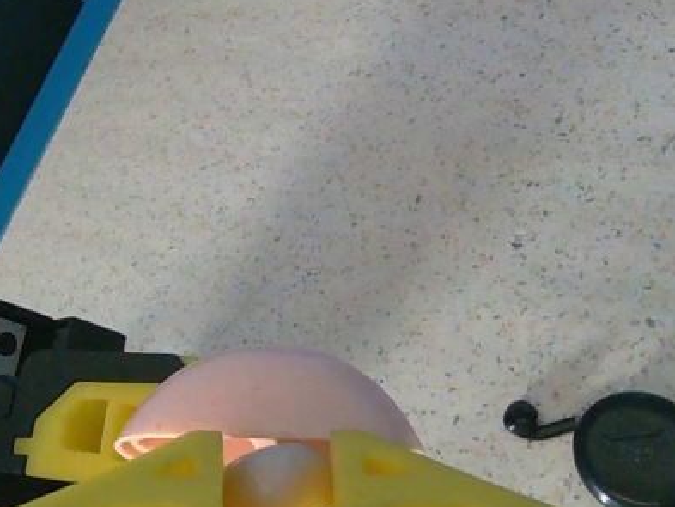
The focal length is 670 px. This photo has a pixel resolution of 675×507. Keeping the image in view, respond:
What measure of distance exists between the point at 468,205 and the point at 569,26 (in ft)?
0.390

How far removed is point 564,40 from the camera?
1.263 ft

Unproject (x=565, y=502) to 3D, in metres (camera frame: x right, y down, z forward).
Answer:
(0.096, 0.105, 0.300)

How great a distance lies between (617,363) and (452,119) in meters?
0.165

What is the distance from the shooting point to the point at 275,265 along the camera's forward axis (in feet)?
1.391

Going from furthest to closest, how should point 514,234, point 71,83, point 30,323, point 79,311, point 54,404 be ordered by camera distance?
1. point 71,83
2. point 79,311
3. point 514,234
4. point 30,323
5. point 54,404

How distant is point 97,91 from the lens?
23.83 inches

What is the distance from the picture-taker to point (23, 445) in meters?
0.132

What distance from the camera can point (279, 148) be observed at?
460mm

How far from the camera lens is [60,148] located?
23.59 inches

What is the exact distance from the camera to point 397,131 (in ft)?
1.370

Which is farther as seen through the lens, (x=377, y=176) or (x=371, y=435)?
(x=377, y=176)

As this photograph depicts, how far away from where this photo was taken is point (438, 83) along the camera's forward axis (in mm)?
416

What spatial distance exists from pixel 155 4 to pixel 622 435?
53.4 cm

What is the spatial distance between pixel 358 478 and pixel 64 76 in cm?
68.5

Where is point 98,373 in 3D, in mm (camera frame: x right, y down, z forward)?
(-49, 25, 134)

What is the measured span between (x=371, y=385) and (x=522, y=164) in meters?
0.289

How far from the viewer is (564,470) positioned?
30.5 centimetres

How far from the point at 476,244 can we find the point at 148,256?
243 millimetres

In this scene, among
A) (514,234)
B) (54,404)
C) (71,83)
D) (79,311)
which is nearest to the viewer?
(54,404)

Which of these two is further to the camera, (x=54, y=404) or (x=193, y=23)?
(x=193, y=23)

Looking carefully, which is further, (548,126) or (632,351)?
(548,126)

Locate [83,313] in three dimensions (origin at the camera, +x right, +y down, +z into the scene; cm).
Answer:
(-19.3, 4.6, 49.6)
